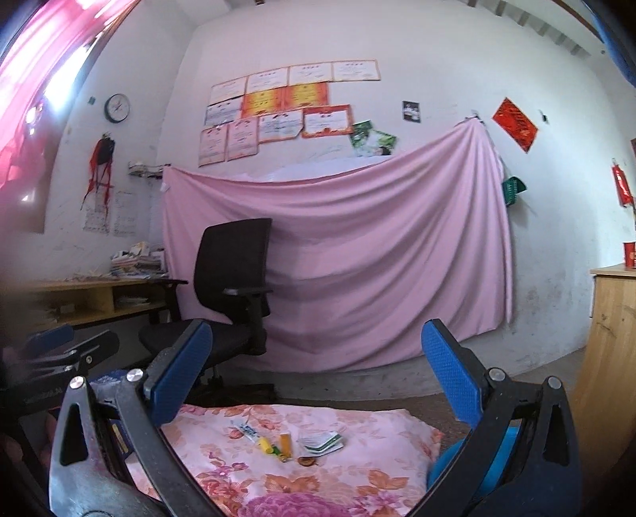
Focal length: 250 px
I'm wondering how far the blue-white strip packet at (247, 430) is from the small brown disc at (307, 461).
12.5 cm.
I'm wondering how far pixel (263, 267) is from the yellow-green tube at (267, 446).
74.2 cm.
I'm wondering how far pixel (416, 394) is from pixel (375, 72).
187.2 cm.
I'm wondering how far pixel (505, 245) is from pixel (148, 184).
216.1 cm.
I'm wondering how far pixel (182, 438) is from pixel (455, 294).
114.2 cm.
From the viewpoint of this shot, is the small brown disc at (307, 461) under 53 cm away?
Yes.
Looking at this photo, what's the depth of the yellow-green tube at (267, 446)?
28.6 cm.
